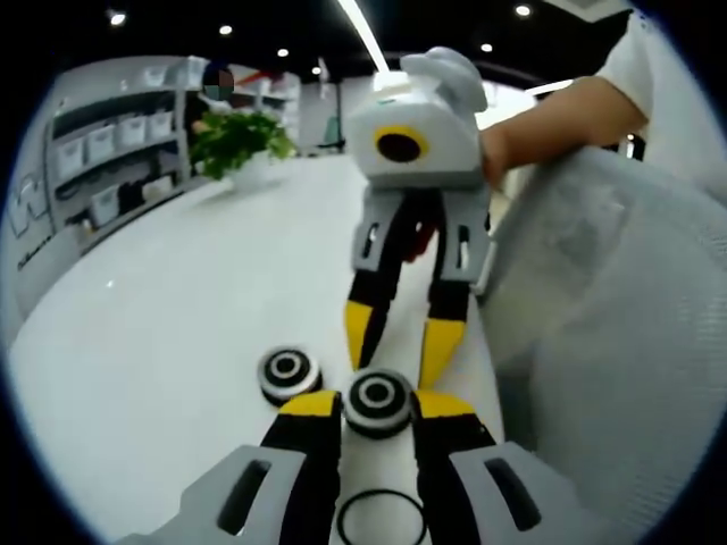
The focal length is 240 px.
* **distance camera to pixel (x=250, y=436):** 0.112 m
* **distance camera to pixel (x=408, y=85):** 0.096 m
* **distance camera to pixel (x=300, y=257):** 0.297 m
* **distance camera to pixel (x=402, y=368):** 0.162 m
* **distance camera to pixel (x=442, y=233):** 0.142 m
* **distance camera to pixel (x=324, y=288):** 0.242 m
